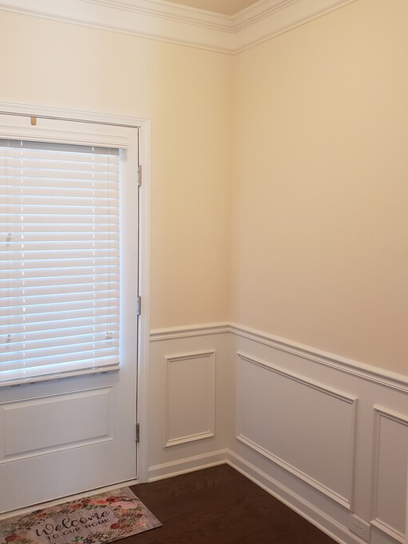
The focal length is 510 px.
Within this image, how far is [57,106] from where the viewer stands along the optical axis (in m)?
2.69

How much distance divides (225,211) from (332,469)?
1.64 meters

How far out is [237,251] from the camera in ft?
10.9

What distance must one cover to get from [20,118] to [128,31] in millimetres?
827

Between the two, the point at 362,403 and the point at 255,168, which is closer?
the point at 362,403

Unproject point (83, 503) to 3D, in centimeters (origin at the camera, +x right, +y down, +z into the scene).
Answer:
(-67, 129, 287)

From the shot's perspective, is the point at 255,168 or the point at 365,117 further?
the point at 255,168

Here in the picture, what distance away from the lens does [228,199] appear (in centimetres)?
333

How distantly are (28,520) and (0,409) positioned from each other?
1.95 feet

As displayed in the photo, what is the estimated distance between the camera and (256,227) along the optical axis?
3.13 metres

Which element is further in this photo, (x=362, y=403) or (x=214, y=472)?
(x=214, y=472)

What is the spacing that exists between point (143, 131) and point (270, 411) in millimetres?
1826

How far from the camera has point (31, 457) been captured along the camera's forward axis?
2.81m

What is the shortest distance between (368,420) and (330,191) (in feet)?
3.68

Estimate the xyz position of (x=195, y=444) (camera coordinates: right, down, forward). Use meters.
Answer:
(-0.06, 1.11, 3.35)

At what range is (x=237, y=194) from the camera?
3288mm

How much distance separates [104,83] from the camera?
282cm

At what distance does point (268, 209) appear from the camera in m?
3.03

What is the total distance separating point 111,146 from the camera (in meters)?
2.83

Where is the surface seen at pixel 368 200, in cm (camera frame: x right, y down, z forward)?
(77, -33, 238)

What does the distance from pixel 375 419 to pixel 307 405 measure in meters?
0.46
